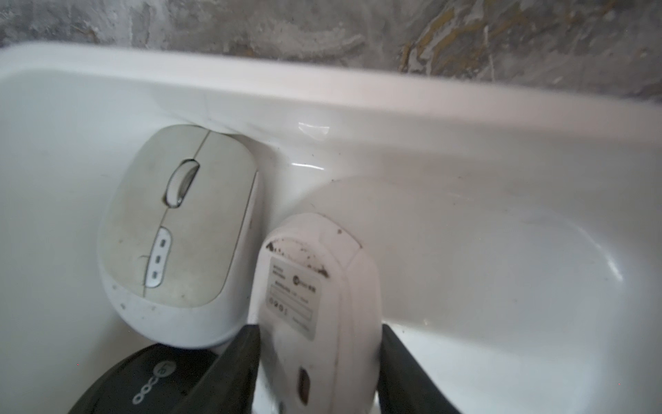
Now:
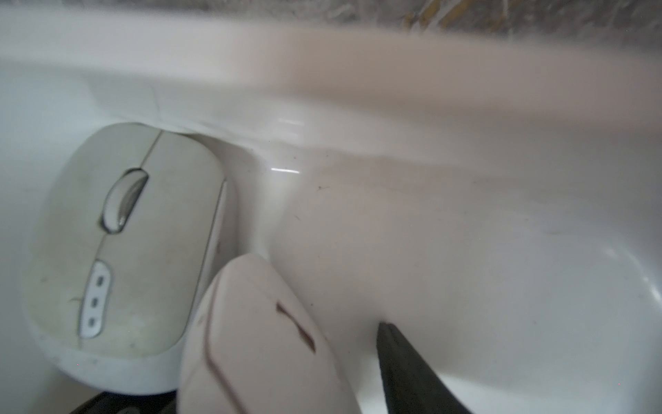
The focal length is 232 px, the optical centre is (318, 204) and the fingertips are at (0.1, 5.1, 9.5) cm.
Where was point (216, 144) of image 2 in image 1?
[249, 143]
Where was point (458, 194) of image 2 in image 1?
[449, 186]
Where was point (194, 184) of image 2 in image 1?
[234, 173]
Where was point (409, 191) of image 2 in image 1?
[408, 183]
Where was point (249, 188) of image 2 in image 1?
[273, 179]
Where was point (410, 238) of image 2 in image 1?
[408, 222]
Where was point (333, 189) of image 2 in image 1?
[343, 181]
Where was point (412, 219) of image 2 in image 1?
[411, 207]
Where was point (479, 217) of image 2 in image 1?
[467, 206]
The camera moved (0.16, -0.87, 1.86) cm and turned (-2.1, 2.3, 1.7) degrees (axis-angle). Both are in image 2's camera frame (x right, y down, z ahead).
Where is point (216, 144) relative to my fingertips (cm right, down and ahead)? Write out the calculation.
In image 1: (249, 143)
Lens distortion: small, but non-square pixels can throw off triangulation
Depth by eye: about 8.8 cm
Right of the camera: about -3.9 cm
Down from the camera: about -2.1 cm
From the fingertips = (right, down, depth) - fingertips = (-3.9, -2.1, 8.8) - (0.1, 5.1, 9.5) = (-4.0, -7.2, -0.7) cm
If I closed now, would that point be between the fingertips? no
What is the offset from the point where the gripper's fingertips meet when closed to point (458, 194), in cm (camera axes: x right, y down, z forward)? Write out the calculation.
In image 1: (449, 186)
Lens distortion: small
Without the rotation = (449, 186) rotated by (2.1, -2.3, -1.7) degrees = (437, 174)
Parallax in x = 437 - 458 = -21 px
Pixels from centre = 437 - 318 = 119 px
Depth = (focal length * move right - pixels from centre * move ahead) / parallax = (232 * 0.16 - 119 * 1.86) / (-21) = (37.12 - 221.34) / (-21) = -184.22 / (-21) = 8.8 cm
Right of the camera = (x - centre x) * depth / focal length = (458 - 318) * 8.8 / 232 = 5.3 cm
Down from the camera = (y - centre y) * depth / focal length = (194 - 204) * 8.8 / 232 = -0.4 cm
From the fingertips = (right, down, depth) - fingertips = (5.3, -0.4, 8.8) - (0.1, 5.1, 9.5) = (5.2, -5.5, -0.7) cm
If I closed now, would that point be between the fingertips? no
